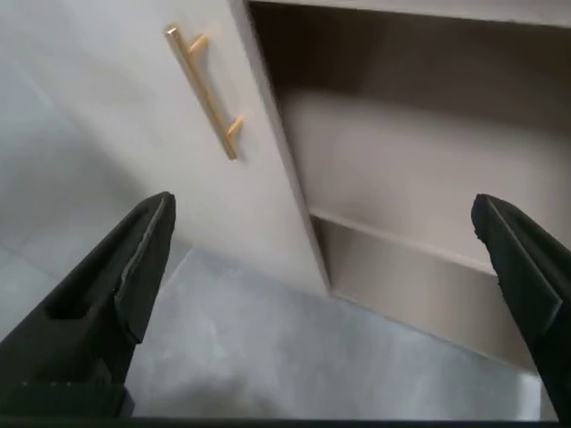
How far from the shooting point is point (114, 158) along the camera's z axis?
2.152 ft

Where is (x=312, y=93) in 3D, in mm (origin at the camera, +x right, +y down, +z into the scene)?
(44, -197, 635)

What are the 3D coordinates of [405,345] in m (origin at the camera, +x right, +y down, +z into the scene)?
(0.244, 0.268, 0.788)

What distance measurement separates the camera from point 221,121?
0.371 metres

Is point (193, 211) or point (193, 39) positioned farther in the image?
point (193, 211)

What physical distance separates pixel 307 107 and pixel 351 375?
0.530m

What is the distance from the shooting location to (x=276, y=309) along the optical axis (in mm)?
894

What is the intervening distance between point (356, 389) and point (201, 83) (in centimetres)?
66.8

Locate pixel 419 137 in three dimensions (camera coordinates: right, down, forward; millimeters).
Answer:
(200, -114, 575)

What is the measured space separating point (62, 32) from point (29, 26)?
0.186ft

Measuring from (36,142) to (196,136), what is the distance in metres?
0.318

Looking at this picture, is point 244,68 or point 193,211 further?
point 193,211

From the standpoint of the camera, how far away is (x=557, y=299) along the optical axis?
0.080m

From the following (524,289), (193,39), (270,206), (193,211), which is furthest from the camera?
(193,211)

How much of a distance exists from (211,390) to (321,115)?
61.8 centimetres

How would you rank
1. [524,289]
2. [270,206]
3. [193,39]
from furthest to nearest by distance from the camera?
[270,206] → [193,39] → [524,289]

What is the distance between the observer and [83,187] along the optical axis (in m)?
0.694

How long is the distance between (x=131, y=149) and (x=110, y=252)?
0.530 meters

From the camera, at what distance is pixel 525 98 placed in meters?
0.575

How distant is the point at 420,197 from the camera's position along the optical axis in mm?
516

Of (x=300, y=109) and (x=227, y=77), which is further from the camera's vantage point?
(x=300, y=109)

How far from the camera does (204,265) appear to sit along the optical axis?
0.994 m

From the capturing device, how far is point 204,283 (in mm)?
971
